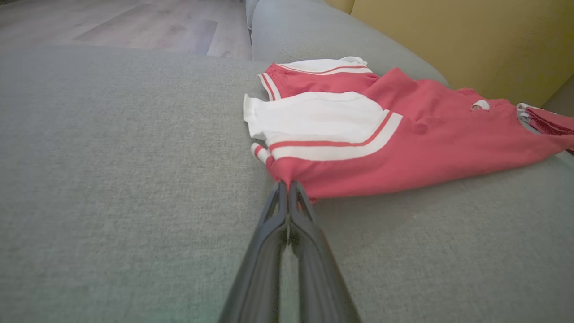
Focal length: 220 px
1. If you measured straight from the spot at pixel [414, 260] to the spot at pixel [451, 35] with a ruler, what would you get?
88.4 cm
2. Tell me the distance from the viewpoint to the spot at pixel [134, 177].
13.3 cm
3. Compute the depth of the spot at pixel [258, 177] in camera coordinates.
15.0 cm
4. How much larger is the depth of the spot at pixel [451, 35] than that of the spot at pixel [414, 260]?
56.0 cm
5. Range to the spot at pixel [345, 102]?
22.2 cm
